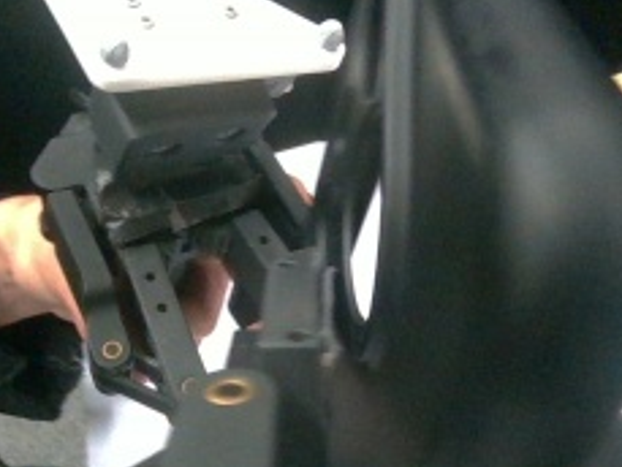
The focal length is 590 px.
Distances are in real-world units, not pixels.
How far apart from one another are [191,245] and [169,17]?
7.3 centimetres

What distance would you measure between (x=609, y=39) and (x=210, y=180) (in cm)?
155.7

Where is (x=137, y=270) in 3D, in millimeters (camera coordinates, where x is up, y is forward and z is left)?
(-11, 167, 50)

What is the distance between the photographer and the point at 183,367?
15.5 cm

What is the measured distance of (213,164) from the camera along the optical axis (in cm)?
18.4

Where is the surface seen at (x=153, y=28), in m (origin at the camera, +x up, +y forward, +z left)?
(0.046, 0.134, 0.035)

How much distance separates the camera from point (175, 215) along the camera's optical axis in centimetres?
17.3

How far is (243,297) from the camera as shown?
19.5cm

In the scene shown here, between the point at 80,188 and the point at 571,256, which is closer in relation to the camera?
the point at 571,256

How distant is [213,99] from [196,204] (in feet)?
0.122

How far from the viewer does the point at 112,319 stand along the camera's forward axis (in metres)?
0.156

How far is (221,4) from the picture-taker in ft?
0.472

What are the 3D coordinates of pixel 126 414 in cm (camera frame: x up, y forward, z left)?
(-11.5, 36.8, 11.8)

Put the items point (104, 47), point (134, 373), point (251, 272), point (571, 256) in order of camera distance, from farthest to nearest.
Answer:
point (251, 272), point (134, 373), point (104, 47), point (571, 256)

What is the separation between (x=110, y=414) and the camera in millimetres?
369

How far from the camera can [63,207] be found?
0.550 ft

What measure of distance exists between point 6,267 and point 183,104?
0.459ft

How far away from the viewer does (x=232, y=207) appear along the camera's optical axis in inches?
7.31

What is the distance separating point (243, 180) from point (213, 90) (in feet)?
0.131

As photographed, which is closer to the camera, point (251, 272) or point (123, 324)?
point (123, 324)

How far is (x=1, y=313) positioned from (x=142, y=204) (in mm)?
128

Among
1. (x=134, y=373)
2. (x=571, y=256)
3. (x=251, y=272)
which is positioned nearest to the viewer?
(x=571, y=256)

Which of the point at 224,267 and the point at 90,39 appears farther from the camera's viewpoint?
the point at 224,267
